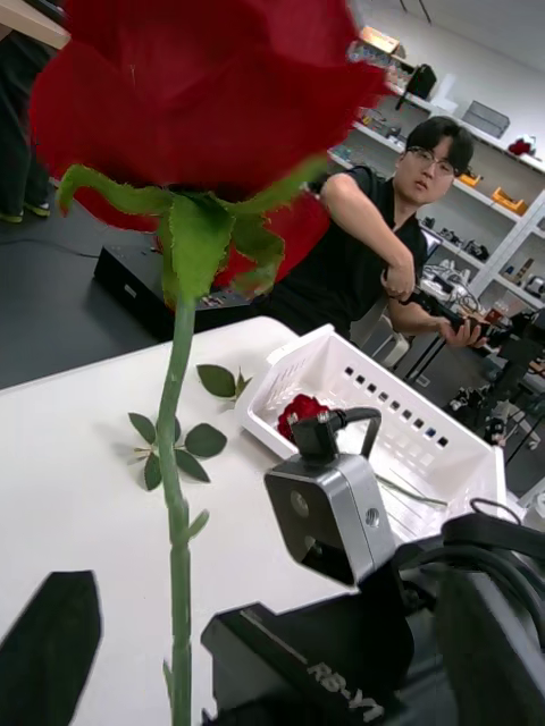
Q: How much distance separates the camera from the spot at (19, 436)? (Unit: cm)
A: Roughly 45.3 cm from the viewpoint.
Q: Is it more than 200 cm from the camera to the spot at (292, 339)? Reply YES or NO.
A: NO
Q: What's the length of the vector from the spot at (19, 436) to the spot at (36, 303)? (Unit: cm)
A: Just about 167.9 cm.
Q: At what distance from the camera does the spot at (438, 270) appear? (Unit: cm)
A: About 277.2 cm from the camera.
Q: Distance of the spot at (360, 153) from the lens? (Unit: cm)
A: Maybe 555.1 cm.
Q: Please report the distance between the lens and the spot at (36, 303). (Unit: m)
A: The depth is 1.916 m.
